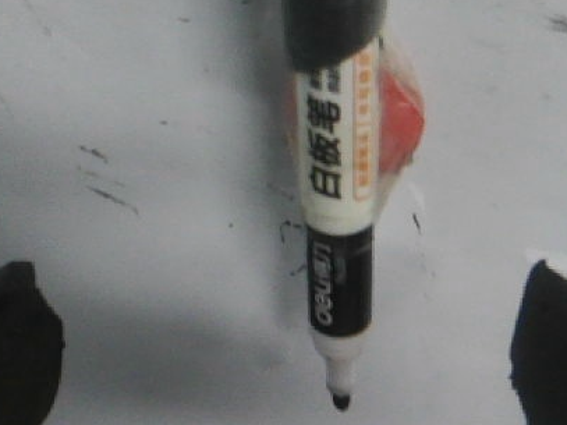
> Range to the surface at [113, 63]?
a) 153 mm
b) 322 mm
a) 153 mm
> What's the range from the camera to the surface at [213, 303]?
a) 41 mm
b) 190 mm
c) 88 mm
b) 190 mm
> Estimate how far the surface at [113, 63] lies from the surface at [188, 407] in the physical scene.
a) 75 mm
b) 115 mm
b) 115 mm
